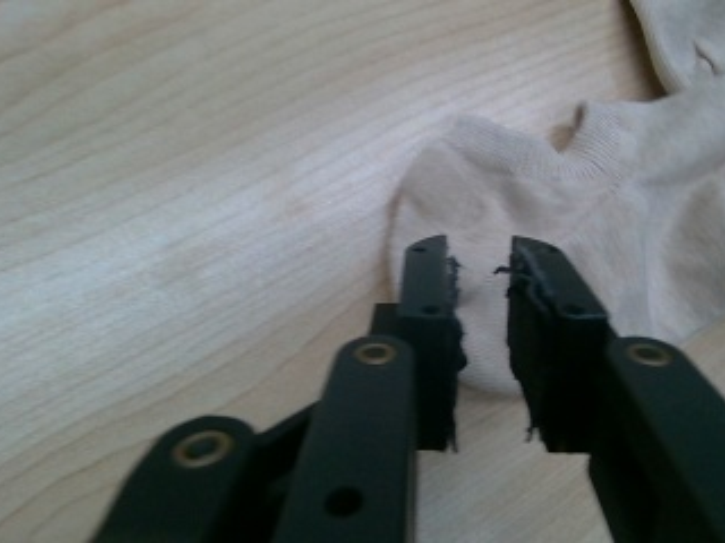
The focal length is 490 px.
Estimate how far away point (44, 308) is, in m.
0.11
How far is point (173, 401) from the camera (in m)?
0.11
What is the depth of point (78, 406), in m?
0.11
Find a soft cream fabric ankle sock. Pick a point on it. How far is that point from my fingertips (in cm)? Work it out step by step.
Where the fingertips would meet: at (472, 304), depth ≈ 11.4 cm
Soft cream fabric ankle sock: at (712, 186), depth ≈ 16.5 cm
Forward = object depth − fingertip depth = 16.5 − 11.4 = 5.1 cm
Right of the fingertips ≈ 8.6 cm
Down from the fingertips ≈ -3.6 cm
Total distance = √(forward² + right² + down²) = √(5.1² + 8.6² + (-3.6)²) = 10.6 cm
